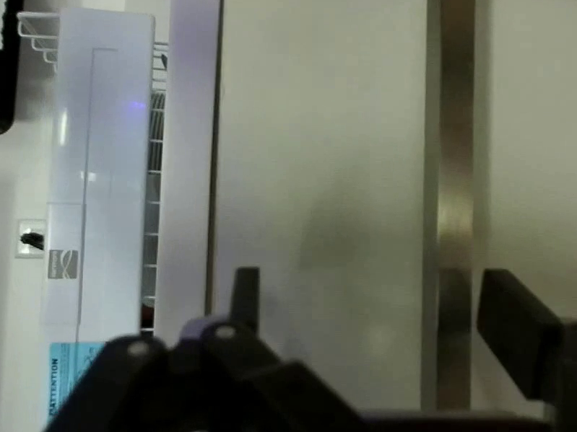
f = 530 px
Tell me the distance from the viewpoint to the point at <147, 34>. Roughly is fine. The estimated depth of the point at <147, 34> from the camera is 24 inches.
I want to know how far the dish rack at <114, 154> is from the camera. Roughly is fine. The distance between the lens and the dish rack at <114, 154> is 23 inches.
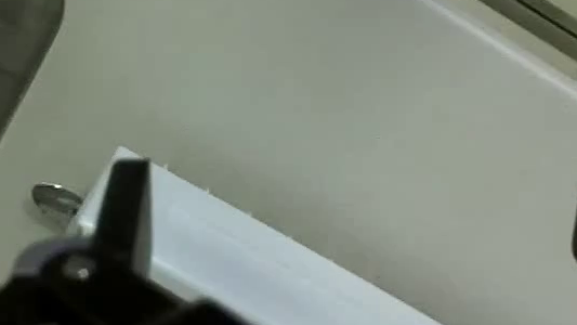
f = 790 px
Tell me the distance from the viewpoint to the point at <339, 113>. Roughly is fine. The estimated depth of the point at <339, 113> from the camera is 22 inches.
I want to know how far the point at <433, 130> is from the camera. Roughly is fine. The distance between the lens and the point at <433, 130> is 22 inches.
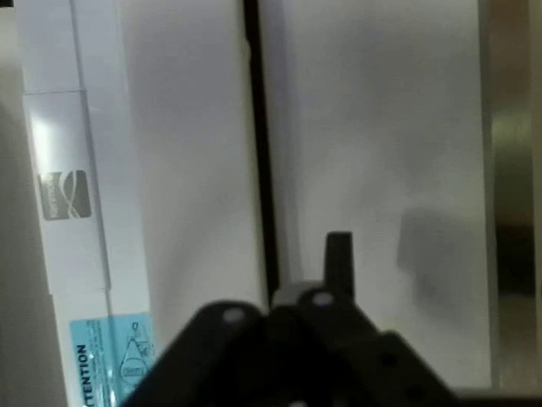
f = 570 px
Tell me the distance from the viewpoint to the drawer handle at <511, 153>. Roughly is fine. The estimated depth of the drawer handle at <511, 153> from the camera is 6 inches.
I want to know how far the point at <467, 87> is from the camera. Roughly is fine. The distance between the lens and the point at <467, 87> is 7 inches.
